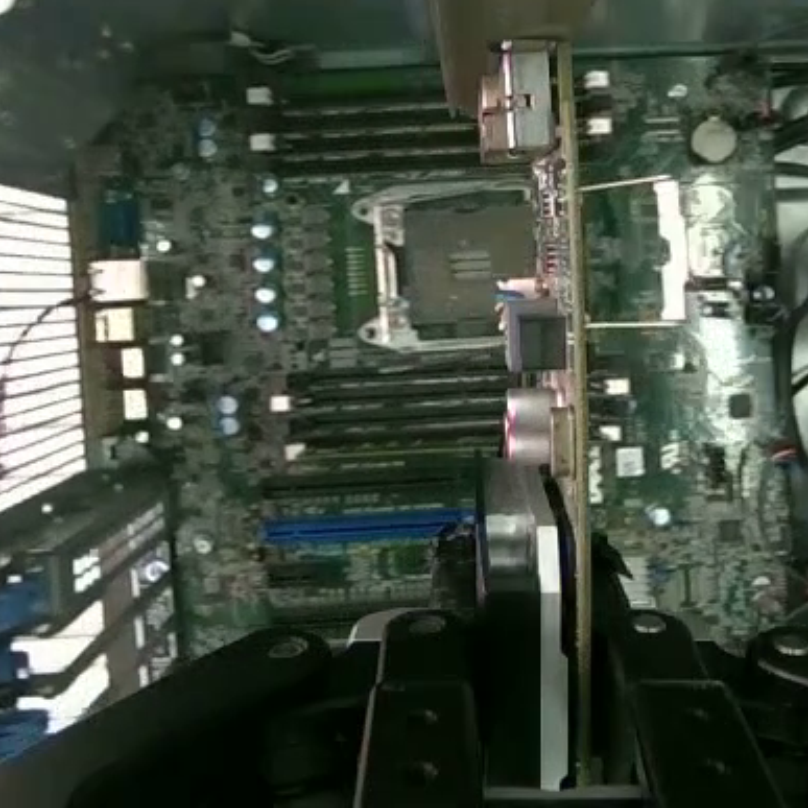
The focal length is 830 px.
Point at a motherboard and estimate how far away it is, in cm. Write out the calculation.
Pixel: (320, 228)
Edges: (107, 362), (764, 346)
Apparent size = √((764 - 107)² + (362 - 346)²) = 657 px
Real size ≈ 29.3 cm
Depth = focal length × real size / apparent size = 830 × 29.3 / 657 = 37.0 cm
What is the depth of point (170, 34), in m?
0.302
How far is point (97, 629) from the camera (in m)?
0.296
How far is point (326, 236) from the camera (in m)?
0.369
